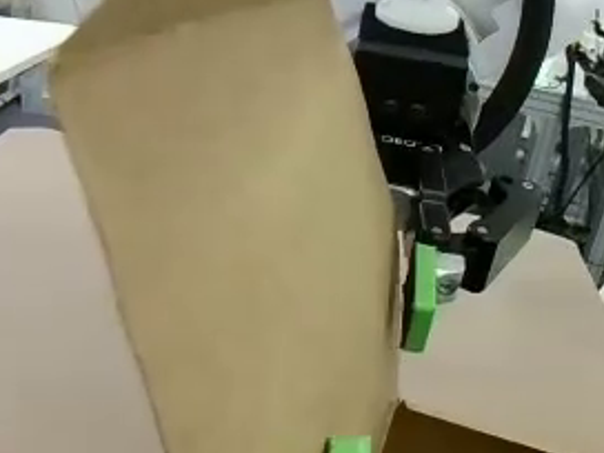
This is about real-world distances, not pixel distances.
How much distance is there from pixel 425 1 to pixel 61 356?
29.4 centimetres

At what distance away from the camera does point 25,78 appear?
327.3 cm

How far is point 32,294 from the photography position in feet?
1.72

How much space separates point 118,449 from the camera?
406 millimetres

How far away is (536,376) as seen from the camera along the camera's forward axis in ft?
1.80

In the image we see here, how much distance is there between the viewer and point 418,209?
1.082 feet

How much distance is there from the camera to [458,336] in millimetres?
584

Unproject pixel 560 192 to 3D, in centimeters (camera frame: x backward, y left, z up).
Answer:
(-229.6, -76.4, 10.7)

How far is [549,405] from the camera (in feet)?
1.70

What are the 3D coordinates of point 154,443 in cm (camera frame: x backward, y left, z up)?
(-41.8, 8.0, -11.6)

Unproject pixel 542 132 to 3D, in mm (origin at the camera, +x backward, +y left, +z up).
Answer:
(-2249, -695, 277)

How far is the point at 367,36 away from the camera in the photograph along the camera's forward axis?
14.44 inches

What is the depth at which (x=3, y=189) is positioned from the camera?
663 mm
